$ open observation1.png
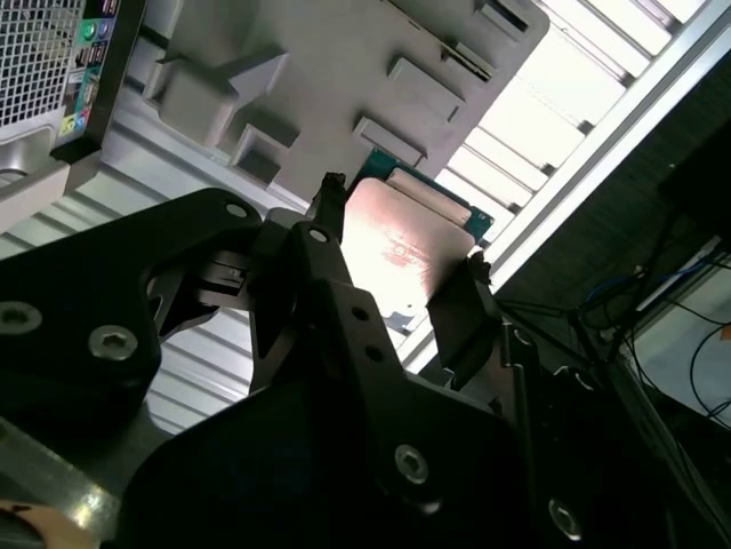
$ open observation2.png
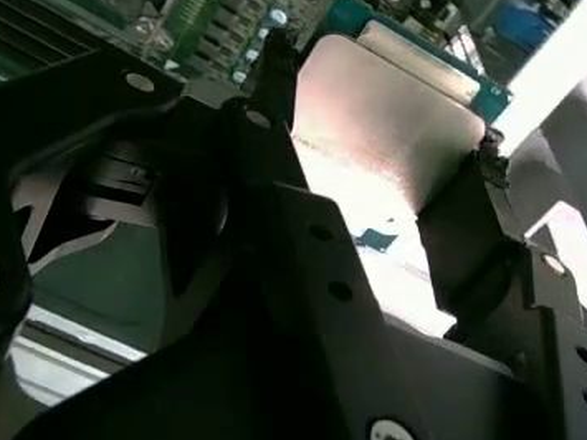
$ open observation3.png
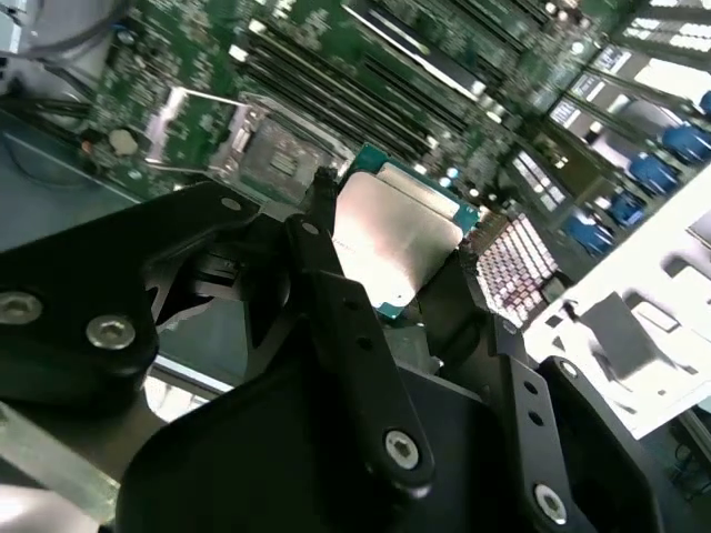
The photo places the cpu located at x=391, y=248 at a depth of 15cm.
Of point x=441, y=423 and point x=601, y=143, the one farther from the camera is point x=601, y=143.
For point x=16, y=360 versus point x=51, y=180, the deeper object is point x=51, y=180.
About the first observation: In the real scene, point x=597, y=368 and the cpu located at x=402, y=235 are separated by 114cm, point to point.
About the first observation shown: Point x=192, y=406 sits 53cm from the camera.
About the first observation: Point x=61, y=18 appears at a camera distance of 26cm.
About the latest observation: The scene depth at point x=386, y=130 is 33cm.
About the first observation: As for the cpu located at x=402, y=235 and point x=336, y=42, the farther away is point x=336, y=42.
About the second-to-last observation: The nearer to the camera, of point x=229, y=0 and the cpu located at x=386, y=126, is the cpu located at x=386, y=126.
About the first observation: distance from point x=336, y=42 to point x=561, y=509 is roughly 32cm
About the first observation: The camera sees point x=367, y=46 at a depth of 31cm.
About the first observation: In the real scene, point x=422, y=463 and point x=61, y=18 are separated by 31cm, point to point.
